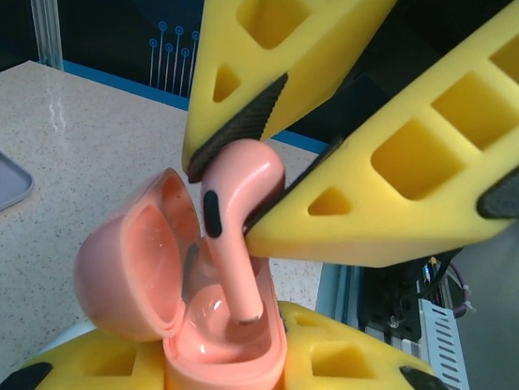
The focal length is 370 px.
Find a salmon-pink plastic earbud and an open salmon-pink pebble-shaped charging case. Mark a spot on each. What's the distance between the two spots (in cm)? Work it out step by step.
Salmon-pink plastic earbud: pixel (236, 248), depth: about 6.1 cm
Open salmon-pink pebble-shaped charging case: pixel (228, 366), depth: about 5.7 cm
Difference across the image: about 1.8 cm
Depth difference = 6.1 - 5.7 = 0.4 cm
Distance = sqrt(difference across the image^2 + depth difference^2) = sqrt(1.8^2 + 0.4^2) = 1.8 cm
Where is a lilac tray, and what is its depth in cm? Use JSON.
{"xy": [3, 192], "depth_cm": 48.3}
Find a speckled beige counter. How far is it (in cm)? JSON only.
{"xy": [78, 145], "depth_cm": 59.6}
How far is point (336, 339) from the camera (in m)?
0.068
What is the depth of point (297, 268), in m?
0.468
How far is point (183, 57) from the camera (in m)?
0.759
